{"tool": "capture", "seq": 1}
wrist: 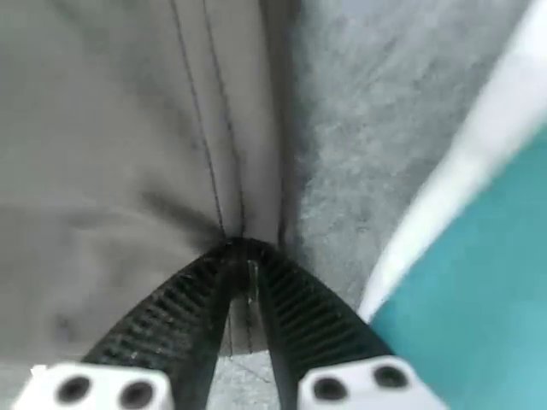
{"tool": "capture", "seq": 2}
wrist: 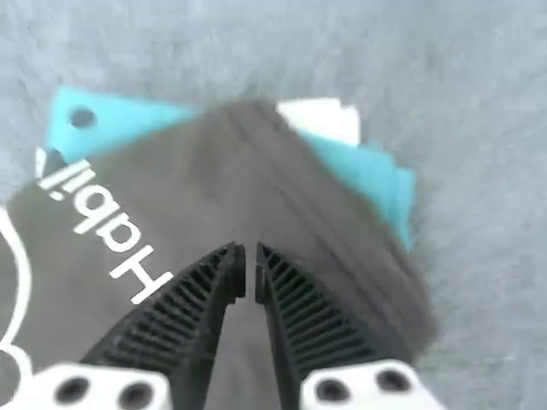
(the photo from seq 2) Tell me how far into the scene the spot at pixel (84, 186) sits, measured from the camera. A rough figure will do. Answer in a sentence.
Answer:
I'd say 173 millimetres.
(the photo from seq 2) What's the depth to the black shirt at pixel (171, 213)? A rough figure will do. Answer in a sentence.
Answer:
It's about 177 millimetres away.
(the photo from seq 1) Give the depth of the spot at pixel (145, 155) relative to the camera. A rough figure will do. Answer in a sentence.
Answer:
The spot at pixel (145, 155) sits about 123 millimetres away.
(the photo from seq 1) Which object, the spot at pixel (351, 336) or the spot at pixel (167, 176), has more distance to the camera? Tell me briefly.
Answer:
Farther: the spot at pixel (167, 176)
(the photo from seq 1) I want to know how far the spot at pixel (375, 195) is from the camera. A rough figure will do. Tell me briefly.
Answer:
129 millimetres or so.
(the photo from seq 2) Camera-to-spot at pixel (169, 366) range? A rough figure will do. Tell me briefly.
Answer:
About 82 millimetres.
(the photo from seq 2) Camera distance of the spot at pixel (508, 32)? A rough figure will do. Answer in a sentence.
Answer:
The camera is 228 millimetres from the spot at pixel (508, 32).
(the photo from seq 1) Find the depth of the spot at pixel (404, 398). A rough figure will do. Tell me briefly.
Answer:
73 millimetres from the camera.
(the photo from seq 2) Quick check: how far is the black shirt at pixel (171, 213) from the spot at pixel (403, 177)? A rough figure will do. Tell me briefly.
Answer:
Straight line: 125 millimetres.
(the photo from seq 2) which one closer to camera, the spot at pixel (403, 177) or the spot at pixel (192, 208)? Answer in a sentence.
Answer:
It looks like the spot at pixel (192, 208) is nearer.
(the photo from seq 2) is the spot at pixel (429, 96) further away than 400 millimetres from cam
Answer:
no
